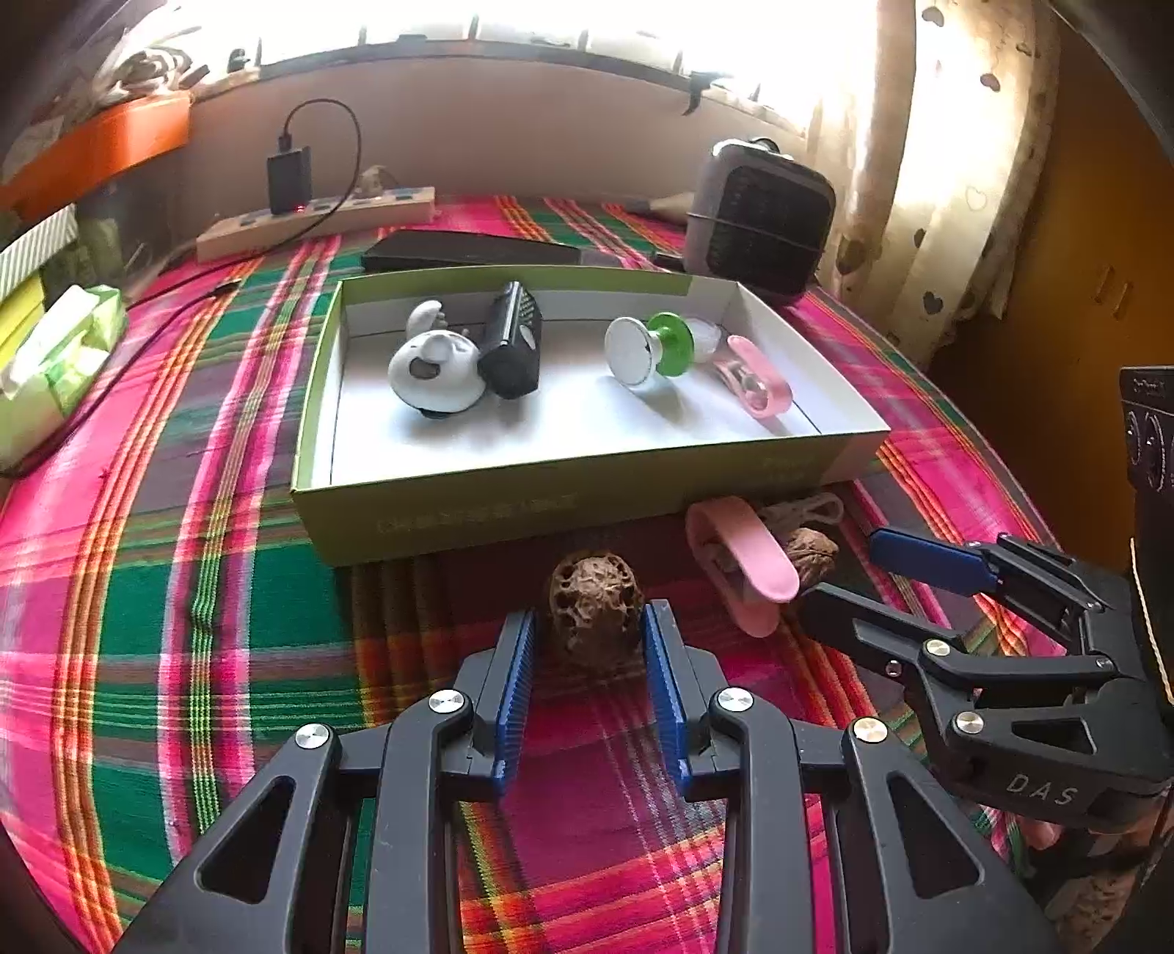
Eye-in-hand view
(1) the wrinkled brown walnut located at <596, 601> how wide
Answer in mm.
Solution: 24 millimetres, roughly.
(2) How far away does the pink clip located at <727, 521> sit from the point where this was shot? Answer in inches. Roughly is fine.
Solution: It's 6 inches away.
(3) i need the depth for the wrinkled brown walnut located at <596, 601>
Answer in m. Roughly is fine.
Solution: Roughly 0.11 metres.
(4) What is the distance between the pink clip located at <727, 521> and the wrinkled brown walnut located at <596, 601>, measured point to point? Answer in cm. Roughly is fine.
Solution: Close to 6 centimetres.
